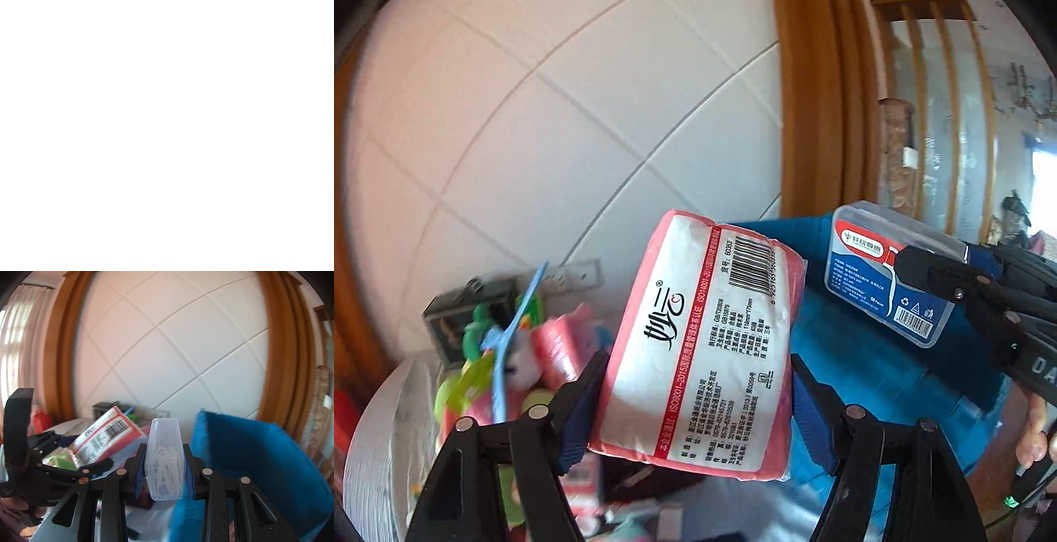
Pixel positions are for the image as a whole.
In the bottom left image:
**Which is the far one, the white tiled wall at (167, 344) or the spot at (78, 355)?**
The farther one is the spot at (78, 355).

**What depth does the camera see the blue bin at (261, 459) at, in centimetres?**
It's 47.3 centimetres away.

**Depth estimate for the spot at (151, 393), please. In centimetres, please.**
Somewhere near 80.3 centimetres.

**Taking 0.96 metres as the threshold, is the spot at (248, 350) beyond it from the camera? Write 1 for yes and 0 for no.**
0

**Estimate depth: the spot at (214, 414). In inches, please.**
It's 20.5 inches away.

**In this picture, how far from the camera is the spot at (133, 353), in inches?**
29.3 inches.

